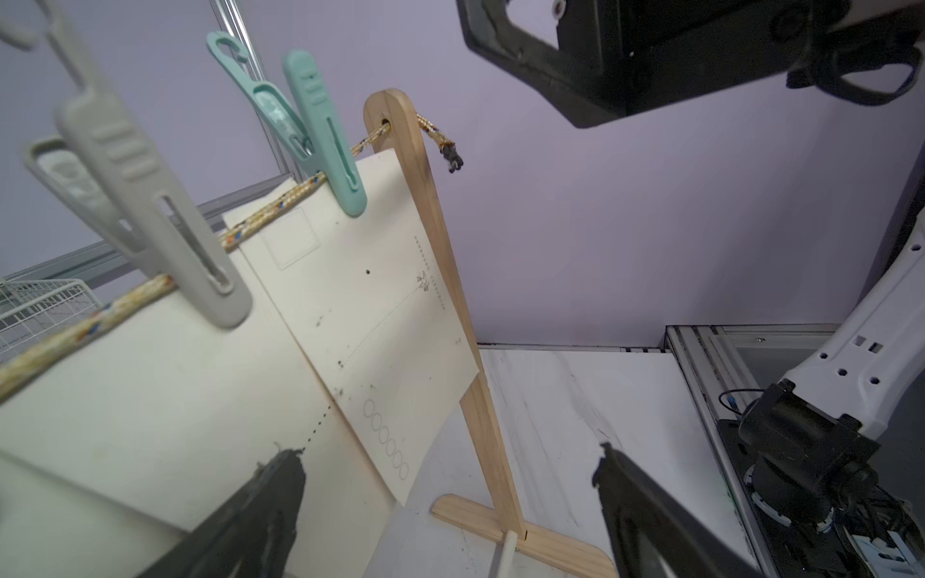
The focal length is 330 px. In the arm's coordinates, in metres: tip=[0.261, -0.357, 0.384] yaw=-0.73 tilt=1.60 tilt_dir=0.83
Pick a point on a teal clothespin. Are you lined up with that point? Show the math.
Teal clothespin: at (324, 135)
Spot straight below the gripper: below the image
Offset right in the image ≈ -0.033 m
Offset up in the image ≈ 0.074 m
Image right, in the arm's axes = (cos(yaw), sin(yaw)) = (cos(-0.73), sin(-0.73)) = (0.745, -0.667)
Image up, in the arm's axes = (-sin(yaw), cos(yaw)) = (0.667, 0.745)
Move = offset right × image right + offset up × image up = -0.033 × (0.745, -0.667) + 0.074 × (0.667, 0.745) = (0.025, 0.077) m
New position = tip + move = (0.261, -0.357) + (0.025, 0.077) = (0.286, -0.280) m
Distance to move = √(0.025² + 0.077²) = 0.081 m
Lined up (within 0.02 m)? 0.081 ≥ 0.02, so no
